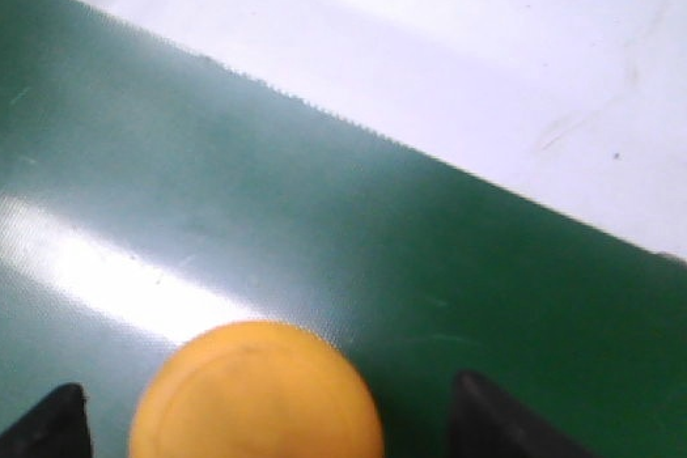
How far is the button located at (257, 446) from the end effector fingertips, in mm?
About 12 mm from the button located at (257, 446).

